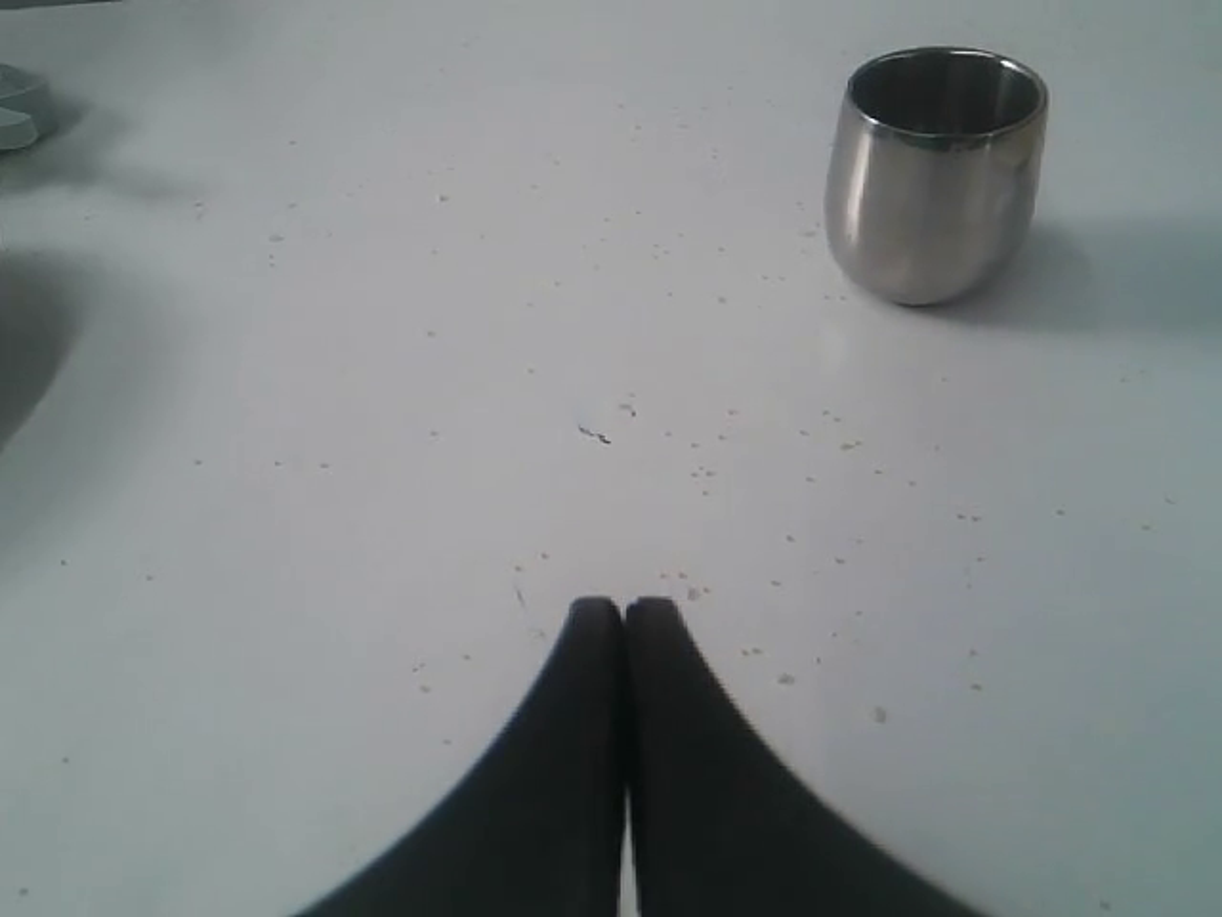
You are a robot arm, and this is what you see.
the cup grasp width = 2.8in
the cup distance from lens = 12.4in
